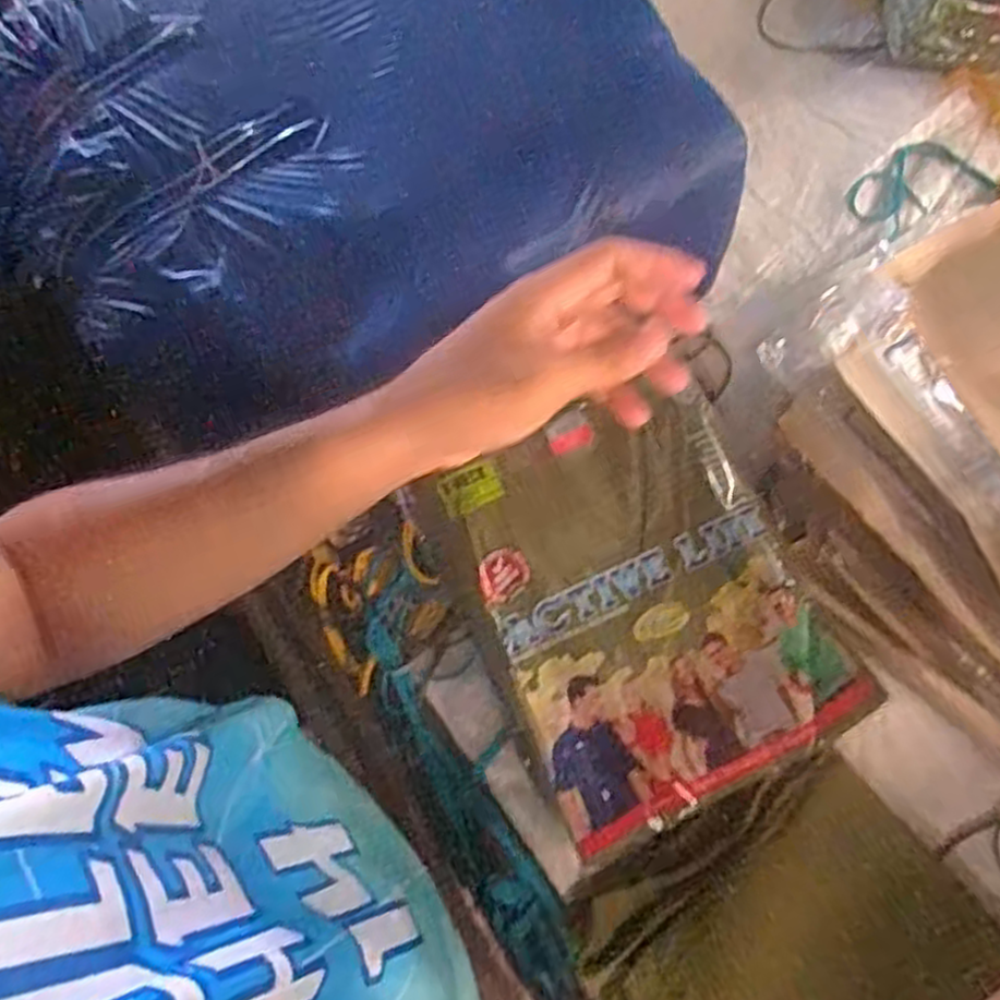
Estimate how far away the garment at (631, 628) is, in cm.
51.5
